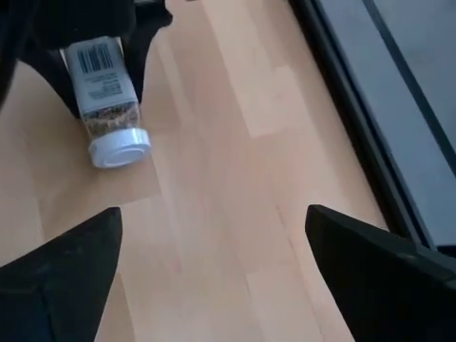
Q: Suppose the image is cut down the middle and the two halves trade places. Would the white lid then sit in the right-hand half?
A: yes
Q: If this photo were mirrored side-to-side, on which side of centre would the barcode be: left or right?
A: right
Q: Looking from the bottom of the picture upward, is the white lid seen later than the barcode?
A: no
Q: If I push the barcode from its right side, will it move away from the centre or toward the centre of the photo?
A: away from the centre
